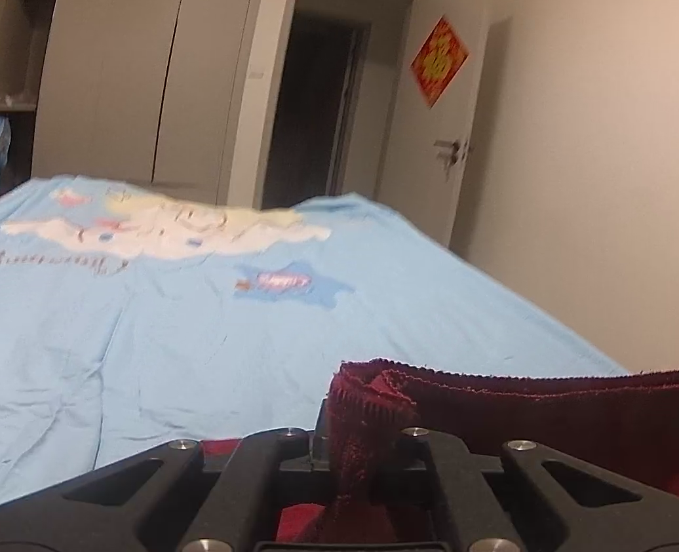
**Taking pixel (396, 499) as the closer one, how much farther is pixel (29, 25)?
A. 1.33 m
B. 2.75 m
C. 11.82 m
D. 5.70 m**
B

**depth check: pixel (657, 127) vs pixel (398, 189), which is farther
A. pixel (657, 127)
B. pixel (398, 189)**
B

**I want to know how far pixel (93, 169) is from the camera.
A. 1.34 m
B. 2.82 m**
B

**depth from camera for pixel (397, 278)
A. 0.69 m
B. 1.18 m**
B

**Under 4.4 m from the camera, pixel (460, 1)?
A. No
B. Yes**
B

